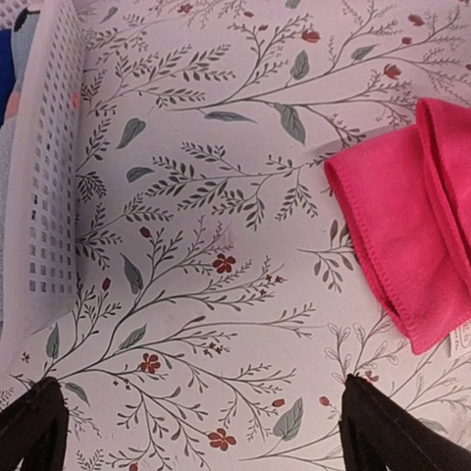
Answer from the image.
(1) Which thirds line would the hot pink towel at <426, 191> have to cross the centre of the frame to reach: left or right?
[A] left
[B] right
Solution: [A] left
(2) Suppose the photo fades out column by column, beginning on the left. Is the white lattice basket at <40, 269> gone before the middle of the picture?
[A] yes
[B] no
Solution: [A] yes
(3) Should a centred tool travel away from or towards the left side of the frame to grab the hot pink towel at <426, 191>?
[A] away from
[B] towards
Solution: [A] away from
